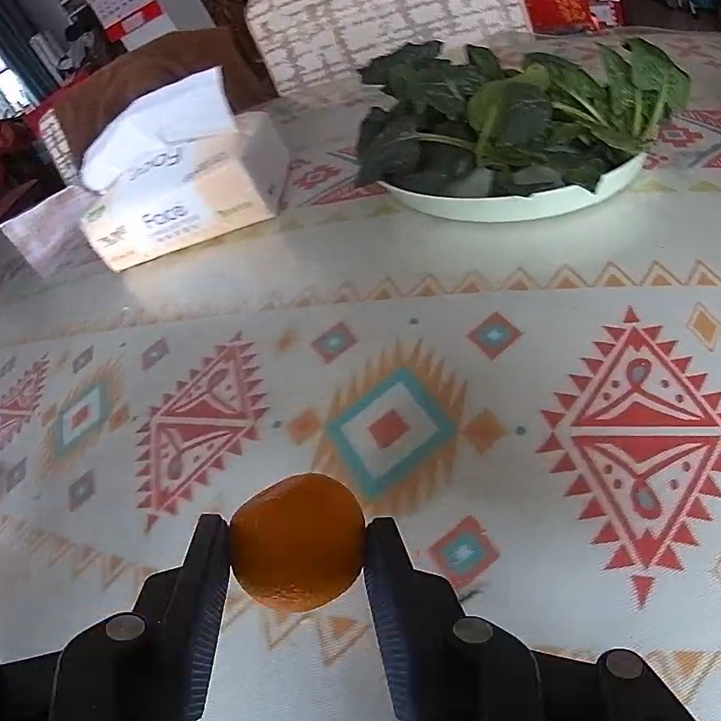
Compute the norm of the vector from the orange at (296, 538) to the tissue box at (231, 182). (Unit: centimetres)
Approximately 25.4 centimetres.

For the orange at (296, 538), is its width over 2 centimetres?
yes

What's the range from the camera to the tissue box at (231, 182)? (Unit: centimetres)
Maybe 30.0 centimetres.

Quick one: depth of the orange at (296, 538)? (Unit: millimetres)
The depth is 110 millimetres.

